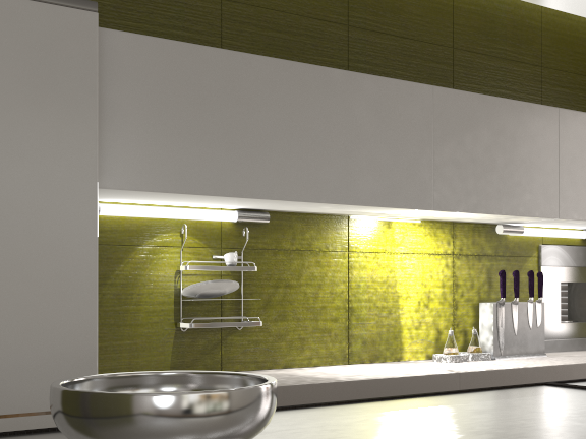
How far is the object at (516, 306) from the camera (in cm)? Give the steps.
Edge pixels: (516, 269), (514, 333)
Physical size: about 25.2 cm
Size in pixels = sqrt((516 - 514)^2 + (333 - 269)^2) = 64 px
Focal length: about 900 px
Depth = focal length * physical size / size in pixels = 900 * 25.2 / 64 = 354.4 cm
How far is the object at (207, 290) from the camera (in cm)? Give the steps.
Edge pixels: (182, 290), (238, 287)
Physical size: about 18.0 cm
Size in pixels = sqrt((238 - 182)^2 + (290 - 287)^2) = 56 px
Depth = focal length * physical size / size in pixels = 900 * 18.0 / 56 = 289.3 cm
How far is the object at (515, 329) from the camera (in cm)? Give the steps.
Edge pixels: (479, 329), (544, 329)
Physical size: about 26.5 cm
Size in pixels = 544 - 479 = 65 px
Depth = focal length * physical size / size in pixels = 900 * 26.5 / 65 = 366.9 cm
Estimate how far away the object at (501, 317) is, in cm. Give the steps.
Edge pixels: (503, 269), (500, 354)
Physical size: about 33.3 cm
Size in pixels = sqrt((503 - 500)^2 + (354 - 269)^2) = 85 px
Depth = focal length * physical size / size in pixels = 900 * 33.3 / 85 = 352.6 cm
